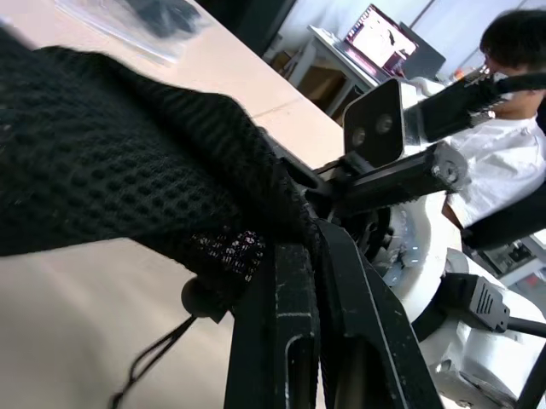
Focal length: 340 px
The distance from the camera to the surface at (329, 240) is 0.079 metres.
The camera is separated from the surface at (309, 252) by 0.076 metres.
Checking the surface at (238, 331) against the surface at (458, 330), the farther from the camera turns out to be the surface at (458, 330).
In this image, the depth of the surface at (422, 103) is roughly 0.133 metres.
Depth comparison of the surface at (116, 91) and the surface at (368, 122): the farther is the surface at (368, 122).
